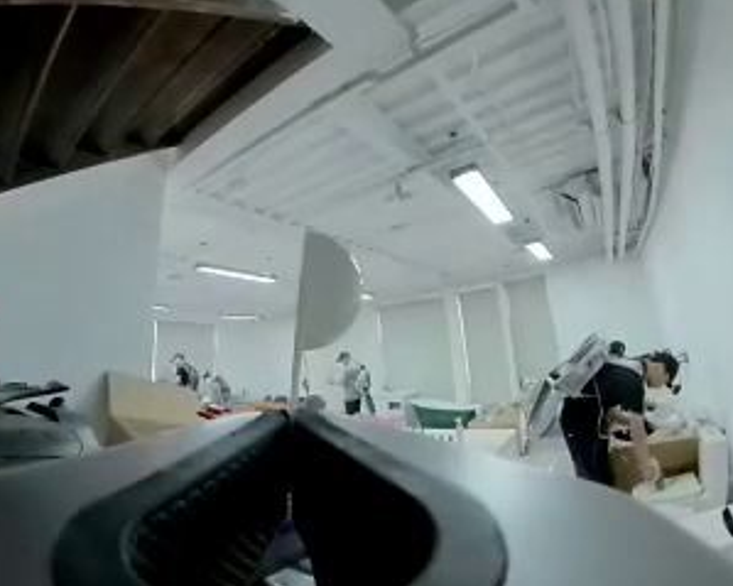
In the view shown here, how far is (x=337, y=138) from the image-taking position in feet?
7.600

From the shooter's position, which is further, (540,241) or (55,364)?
(540,241)

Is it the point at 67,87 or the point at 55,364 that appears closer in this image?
the point at 67,87

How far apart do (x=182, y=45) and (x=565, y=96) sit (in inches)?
86.91

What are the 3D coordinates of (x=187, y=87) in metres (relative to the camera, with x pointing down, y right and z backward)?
(-0.913, -0.780, -1.359)

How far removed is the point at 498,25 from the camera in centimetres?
113.4

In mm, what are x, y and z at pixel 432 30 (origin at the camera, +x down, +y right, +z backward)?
(-1031, 304, -1276)

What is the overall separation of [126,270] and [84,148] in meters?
0.687

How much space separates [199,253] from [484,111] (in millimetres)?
3466

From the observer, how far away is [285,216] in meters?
3.503

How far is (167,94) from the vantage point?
137.3cm

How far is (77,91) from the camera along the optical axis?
0.918 metres

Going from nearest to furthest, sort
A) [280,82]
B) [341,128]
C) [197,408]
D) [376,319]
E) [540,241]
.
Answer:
[280,82], [197,408], [341,128], [540,241], [376,319]

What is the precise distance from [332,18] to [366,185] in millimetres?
1898

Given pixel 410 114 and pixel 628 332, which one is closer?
pixel 410 114

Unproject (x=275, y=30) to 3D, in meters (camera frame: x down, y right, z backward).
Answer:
(-0.986, -0.314, -1.153)

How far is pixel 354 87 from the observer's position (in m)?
1.484

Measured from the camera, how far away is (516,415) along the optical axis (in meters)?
5.063

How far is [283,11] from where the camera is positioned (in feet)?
3.402

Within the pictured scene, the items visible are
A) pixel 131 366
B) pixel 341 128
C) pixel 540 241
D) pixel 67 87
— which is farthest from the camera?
pixel 540 241

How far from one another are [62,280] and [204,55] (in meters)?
1.243

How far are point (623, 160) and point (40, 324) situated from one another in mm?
3497

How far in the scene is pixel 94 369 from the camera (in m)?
1.514
